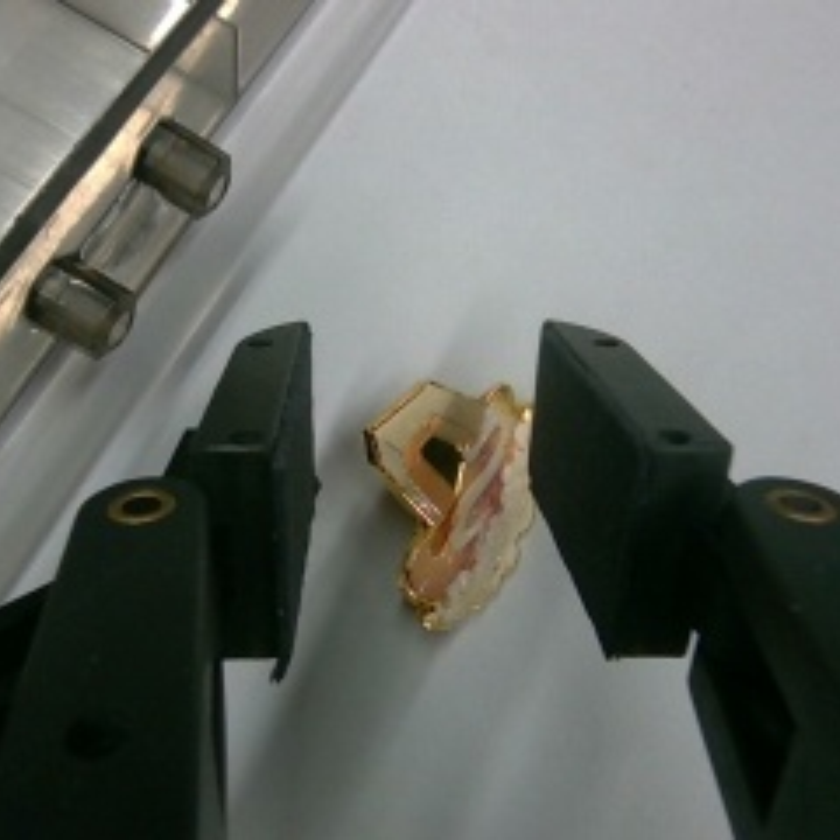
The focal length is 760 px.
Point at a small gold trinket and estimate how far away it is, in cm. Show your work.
Location: (449, 439)
Endpoints: (446, 389), (455, 620)
Span in pixels = √((455 - 446)² + (620 - 389)²) = 231 px
Actual span ≈ 3.4 cm
Distance = focal length × actual span / span in pixels = 760 × 3.4 / 231 = 11.2 cm
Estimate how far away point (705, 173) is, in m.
0.14
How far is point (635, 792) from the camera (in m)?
0.11
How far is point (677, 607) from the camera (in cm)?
7.6
